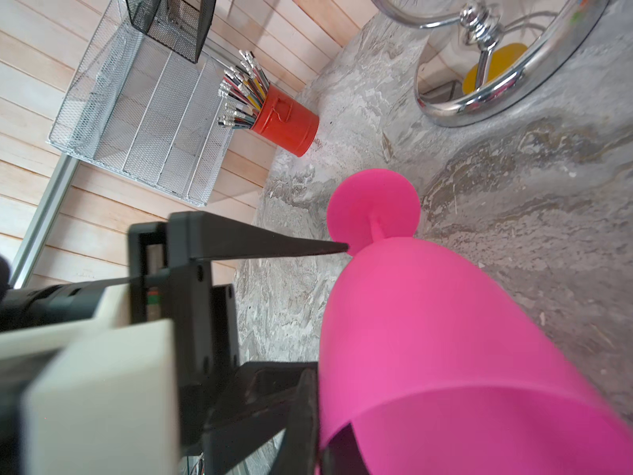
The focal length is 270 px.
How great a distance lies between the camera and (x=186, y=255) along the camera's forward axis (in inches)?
4.51

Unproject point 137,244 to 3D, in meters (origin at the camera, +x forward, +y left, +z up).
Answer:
(0.115, 0.078, -0.003)

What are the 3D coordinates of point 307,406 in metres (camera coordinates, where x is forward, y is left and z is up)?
(0.075, 0.003, -0.044)

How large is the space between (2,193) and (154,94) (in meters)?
0.387

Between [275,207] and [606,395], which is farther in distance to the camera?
[275,207]

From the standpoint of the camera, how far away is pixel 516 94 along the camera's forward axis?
19.2 cm

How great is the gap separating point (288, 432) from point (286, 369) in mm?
94

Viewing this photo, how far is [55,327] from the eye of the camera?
0.063 meters

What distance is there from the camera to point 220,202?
30.81 inches

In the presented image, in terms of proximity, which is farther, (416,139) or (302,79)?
(302,79)

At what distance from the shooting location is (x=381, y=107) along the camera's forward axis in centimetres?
35.4

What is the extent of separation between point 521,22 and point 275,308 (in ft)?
1.376

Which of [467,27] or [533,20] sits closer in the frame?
[533,20]

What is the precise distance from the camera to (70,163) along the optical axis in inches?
23.78

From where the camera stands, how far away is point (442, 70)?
0.802 feet

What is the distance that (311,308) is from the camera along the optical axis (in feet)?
1.140

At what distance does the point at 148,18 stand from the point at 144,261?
0.643m

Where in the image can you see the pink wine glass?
(449, 328)
